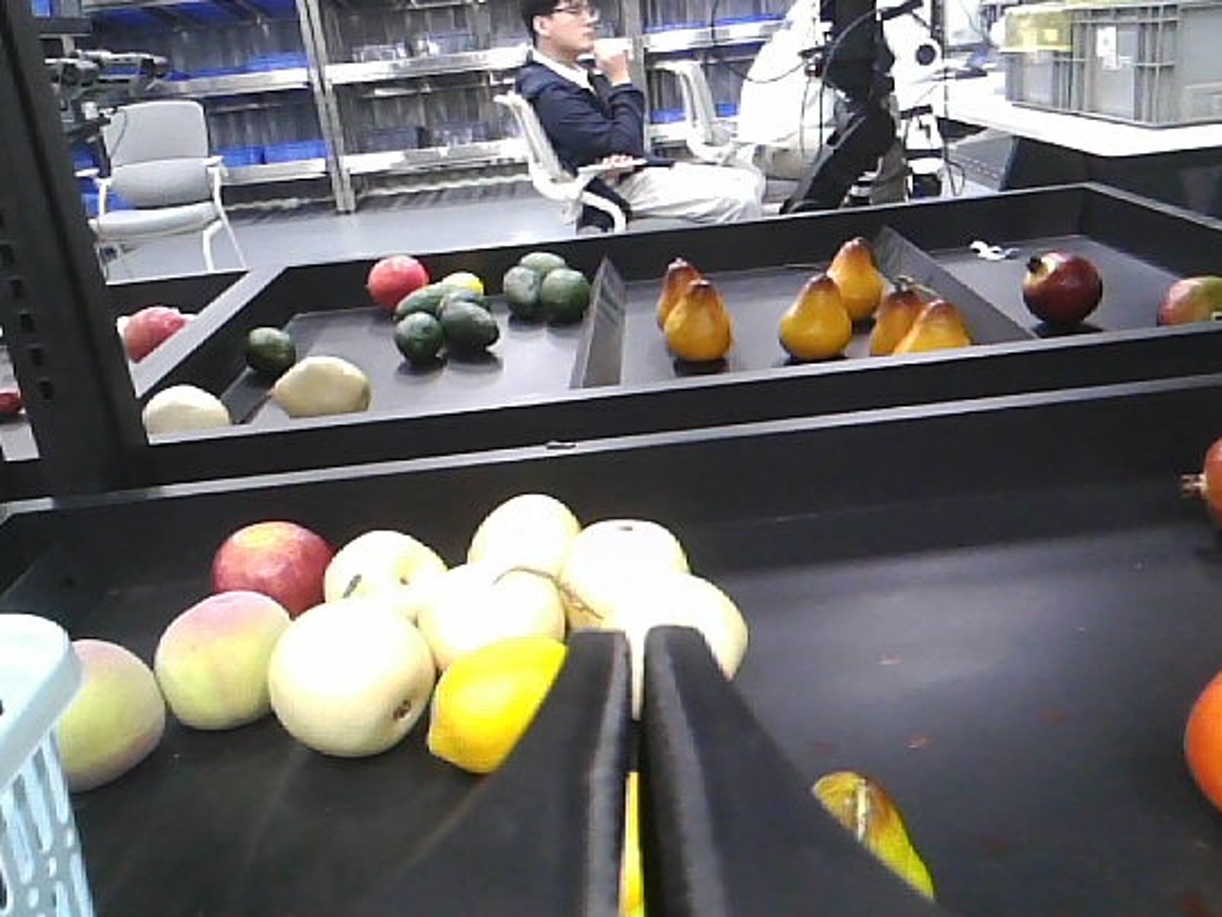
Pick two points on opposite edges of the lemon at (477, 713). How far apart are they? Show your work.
Physical size ≈ 6.9 cm
Opposite edges: (452, 761), (519, 638)
Size in pixels = √((519 - 452)² + (761 - 638)²) = 140 px
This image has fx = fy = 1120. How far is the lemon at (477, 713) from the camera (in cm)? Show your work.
Depth = focal length · physical size / size in pixels = 1120 · 6.9 / 140 = 55.2 cm
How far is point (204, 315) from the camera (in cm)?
131.9
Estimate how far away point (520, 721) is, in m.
0.560
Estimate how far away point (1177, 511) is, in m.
0.788
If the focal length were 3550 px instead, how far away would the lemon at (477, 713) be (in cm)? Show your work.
Depth = focal length · physical size / size in pixels = 3550 · 6.9 / 140 = 175.0 cm
